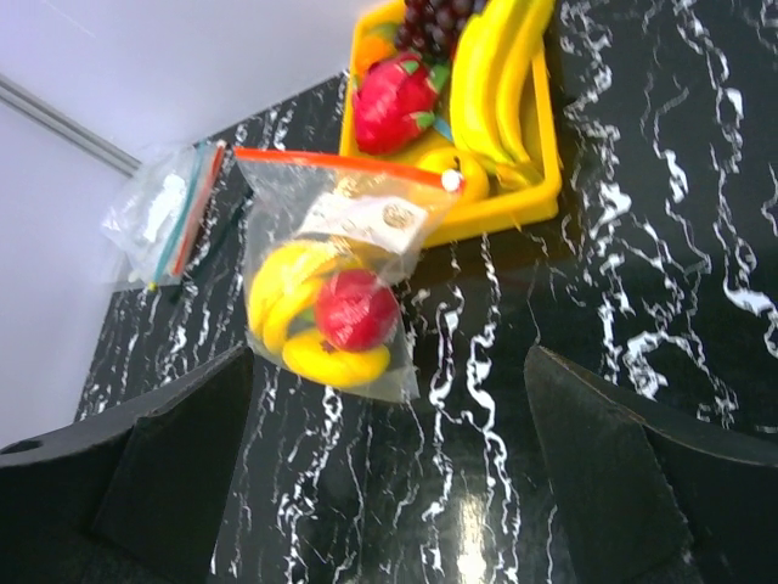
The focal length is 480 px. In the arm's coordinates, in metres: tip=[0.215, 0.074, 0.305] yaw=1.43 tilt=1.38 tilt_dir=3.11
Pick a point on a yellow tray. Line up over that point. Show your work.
Yellow tray: at (506, 209)
Spot straight below the gripper: (586, 468)
Gap right in the image ≈ -0.016 m
Gap up in the image ≈ 0.216 m
Image right, in the arm's axes = (cos(yaw), sin(yaw)) = (cos(1.43), sin(1.43)) = (0.140, 0.990)
Image up, in the arm's axes = (-sin(yaw), cos(yaw)) = (-0.990, 0.140)
Move = gap right × image right + gap up × image up = -0.016 × (0.140, 0.990) + 0.216 × (-0.990, 0.140) = (-0.216, 0.014) m
New position = tip + move = (0.215, 0.074) + (-0.216, 0.014) = (-0.001, 0.088) m
Length of the move = √((-0.216)² + 0.014²) = 0.216 m
Already lined up (within 0.02 m)? 0.216 ≥ 0.02, so no
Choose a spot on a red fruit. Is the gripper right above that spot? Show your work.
Red fruit: at (358, 309)
Spot straight below the gripper: (586, 468)
Gap right in the image ≈ -0.145 m
Gap up in the image ≈ 0.131 m
Image right, in the arm's axes = (cos(yaw), sin(yaw)) = (cos(1.43), sin(1.43)) = (0.140, 0.990)
Image up, in the arm's axes = (-sin(yaw), cos(yaw)) = (-0.990, 0.140)
Move = gap right × image right + gap up × image up = -0.145 × (0.140, 0.990) + 0.131 × (-0.990, 0.140) = (-0.150, -0.125) m
New position = tip + move = (0.215, 0.074) + (-0.150, -0.125) = (0.065, -0.051) m
Length of the move = √((-0.150)² + (-0.125)²) = 0.195 m
Lined up (within 0.02 m)? 0.195 ≥ 0.02, so no
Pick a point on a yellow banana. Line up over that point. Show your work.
Yellow banana: at (300, 298)
Spot straight below the gripper: (586, 468)
Gap right in the image ≈ -0.208 m
Gap up in the image ≈ 0.157 m
Image right, in the arm's axes = (cos(yaw), sin(yaw)) = (cos(1.43), sin(1.43)) = (0.140, 0.990)
Image up, in the arm's axes = (-sin(yaw), cos(yaw)) = (-0.990, 0.140)
Move = gap right × image right + gap up × image up = -0.208 × (0.140, 0.990) + 0.157 × (-0.990, 0.140) = (-0.185, -0.184) m
New position = tip + move = (0.215, 0.074) + (-0.185, -0.184) = (0.030, -0.110) m
Length of the move = √((-0.185)² + (-0.184)²) = 0.261 m
Already lined up (within 0.02 m)? 0.261 ≥ 0.02, so no
